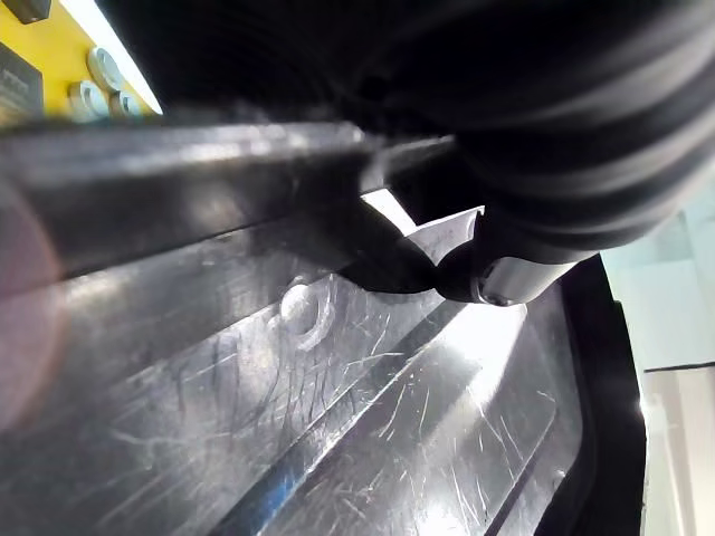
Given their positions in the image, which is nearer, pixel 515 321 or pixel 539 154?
pixel 539 154

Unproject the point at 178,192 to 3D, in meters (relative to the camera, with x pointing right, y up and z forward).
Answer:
(-0.035, 0.016, 0.062)

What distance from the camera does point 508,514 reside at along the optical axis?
4.99 inches

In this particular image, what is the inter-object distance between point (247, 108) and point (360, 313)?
2.32 inches

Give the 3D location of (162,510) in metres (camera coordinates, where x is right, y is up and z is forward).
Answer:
(-0.036, -0.041, 0.060)

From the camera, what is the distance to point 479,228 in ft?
0.253

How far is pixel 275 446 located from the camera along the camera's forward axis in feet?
0.248

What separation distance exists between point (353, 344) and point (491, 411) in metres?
0.076

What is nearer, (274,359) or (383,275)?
(274,359)

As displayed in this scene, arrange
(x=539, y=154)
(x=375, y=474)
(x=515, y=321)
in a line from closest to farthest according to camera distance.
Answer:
(x=539, y=154), (x=375, y=474), (x=515, y=321)

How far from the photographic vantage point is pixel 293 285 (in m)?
0.085

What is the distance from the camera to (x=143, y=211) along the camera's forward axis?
6.0 centimetres

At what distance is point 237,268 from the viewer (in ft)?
0.249

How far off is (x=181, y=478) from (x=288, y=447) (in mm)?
22

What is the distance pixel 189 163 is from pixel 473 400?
122mm

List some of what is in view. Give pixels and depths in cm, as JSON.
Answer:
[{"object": "housing", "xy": [335, 447], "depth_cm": 8.7}]

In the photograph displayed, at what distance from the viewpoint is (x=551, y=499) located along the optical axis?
0.144 m

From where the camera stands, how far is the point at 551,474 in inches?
5.87
